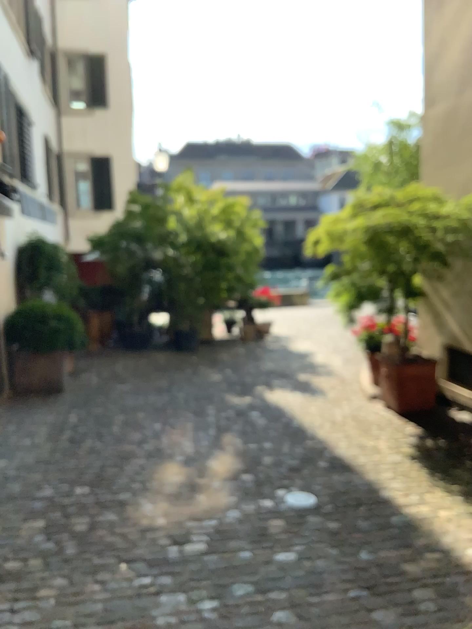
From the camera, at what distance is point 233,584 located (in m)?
2.46

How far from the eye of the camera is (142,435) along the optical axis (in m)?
4.83

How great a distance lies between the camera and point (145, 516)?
10.5ft

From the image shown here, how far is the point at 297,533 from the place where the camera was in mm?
2955

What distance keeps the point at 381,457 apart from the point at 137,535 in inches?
80.6

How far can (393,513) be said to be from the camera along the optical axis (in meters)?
3.19

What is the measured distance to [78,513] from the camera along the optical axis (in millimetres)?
3232

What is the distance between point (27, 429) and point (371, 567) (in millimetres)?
3496

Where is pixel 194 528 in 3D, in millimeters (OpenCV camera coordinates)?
(-243, 1225, 3029)

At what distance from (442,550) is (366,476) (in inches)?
39.5

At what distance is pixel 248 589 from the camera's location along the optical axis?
7.95 ft

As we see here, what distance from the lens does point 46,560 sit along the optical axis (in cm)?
271

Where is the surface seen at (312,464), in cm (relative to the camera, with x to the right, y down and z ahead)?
(57, 115, 405)

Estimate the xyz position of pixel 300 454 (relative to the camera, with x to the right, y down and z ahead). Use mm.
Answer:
(505, 1140, 4285)

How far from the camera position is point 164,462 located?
4129mm
